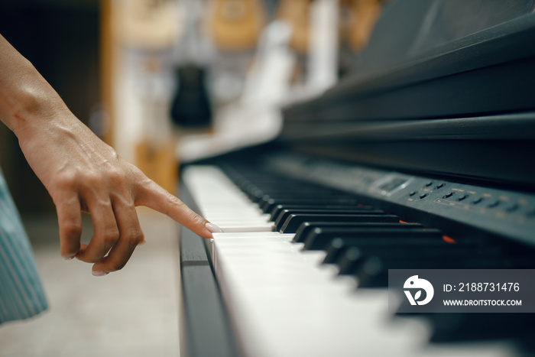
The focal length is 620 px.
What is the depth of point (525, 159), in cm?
37.0
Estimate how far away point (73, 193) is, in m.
0.399
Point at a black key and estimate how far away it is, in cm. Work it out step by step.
Position in the image: (412, 254)
Opposite edges: (335, 261), (500, 251)
Apparent size = sqrt((500 - 335)^2 + (261 - 251)^2) = 165 px
True size: about 9.3 cm
Distance = focal length * true size / apparent size = 620 * 9.3 / 165 = 34.9 cm
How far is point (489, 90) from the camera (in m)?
0.398
